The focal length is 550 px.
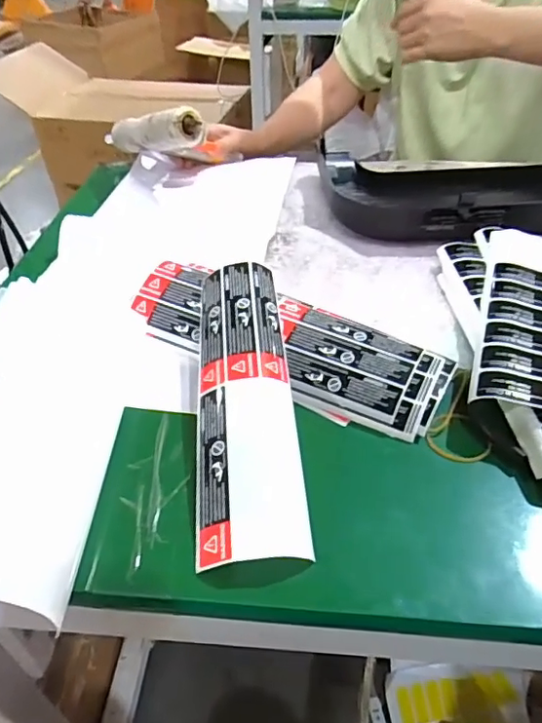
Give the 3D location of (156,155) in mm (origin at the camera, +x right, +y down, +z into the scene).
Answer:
(-154, -278, 738)

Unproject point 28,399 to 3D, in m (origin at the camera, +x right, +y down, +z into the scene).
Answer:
(-0.171, 0.026, 0.387)

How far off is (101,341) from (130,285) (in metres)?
0.071

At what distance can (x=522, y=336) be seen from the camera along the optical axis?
0.405m

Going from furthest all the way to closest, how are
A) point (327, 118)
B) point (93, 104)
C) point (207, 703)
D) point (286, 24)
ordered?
point (93, 104)
point (286, 24)
point (207, 703)
point (327, 118)

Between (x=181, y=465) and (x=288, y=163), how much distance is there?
0.480 m

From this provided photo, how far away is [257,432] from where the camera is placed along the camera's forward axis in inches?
14.12

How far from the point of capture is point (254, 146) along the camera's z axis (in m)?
0.773

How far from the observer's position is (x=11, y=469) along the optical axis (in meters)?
0.347

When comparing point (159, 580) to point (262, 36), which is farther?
point (262, 36)

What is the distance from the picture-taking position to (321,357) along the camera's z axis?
1.352 ft

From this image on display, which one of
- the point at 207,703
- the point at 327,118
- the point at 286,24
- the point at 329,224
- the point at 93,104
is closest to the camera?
the point at 329,224

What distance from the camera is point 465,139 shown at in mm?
855

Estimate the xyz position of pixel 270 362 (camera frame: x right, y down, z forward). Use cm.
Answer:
(0.0, 0.1, 39.1)

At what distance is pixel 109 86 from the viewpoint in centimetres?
209.1

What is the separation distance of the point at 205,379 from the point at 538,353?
0.238 metres

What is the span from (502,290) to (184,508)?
305 mm

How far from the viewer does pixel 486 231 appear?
1.707 ft

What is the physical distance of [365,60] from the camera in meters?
0.880

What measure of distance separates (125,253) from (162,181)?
8.88 inches

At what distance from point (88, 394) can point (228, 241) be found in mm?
224

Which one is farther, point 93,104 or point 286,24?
point 93,104

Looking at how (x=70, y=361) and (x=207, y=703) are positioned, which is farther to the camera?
(x=207, y=703)
